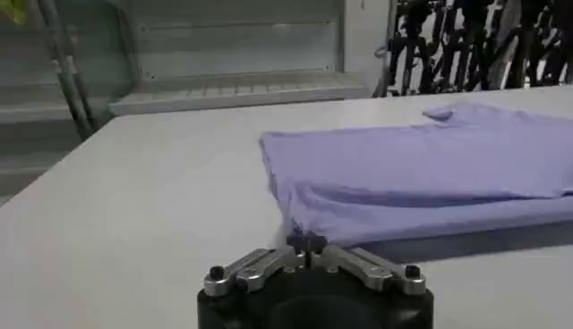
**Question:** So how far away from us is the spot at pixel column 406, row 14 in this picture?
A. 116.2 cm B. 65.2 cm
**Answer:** A.

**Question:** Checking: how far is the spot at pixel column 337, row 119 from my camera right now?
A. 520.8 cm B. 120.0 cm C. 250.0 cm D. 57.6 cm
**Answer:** D.

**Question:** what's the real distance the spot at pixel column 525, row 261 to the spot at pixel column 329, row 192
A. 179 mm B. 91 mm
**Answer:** A.

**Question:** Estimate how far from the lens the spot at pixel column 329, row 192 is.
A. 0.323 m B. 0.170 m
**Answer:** A.

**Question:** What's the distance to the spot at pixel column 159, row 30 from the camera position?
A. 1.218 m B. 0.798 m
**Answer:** A.

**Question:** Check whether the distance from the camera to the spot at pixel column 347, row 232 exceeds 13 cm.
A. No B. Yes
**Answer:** B.

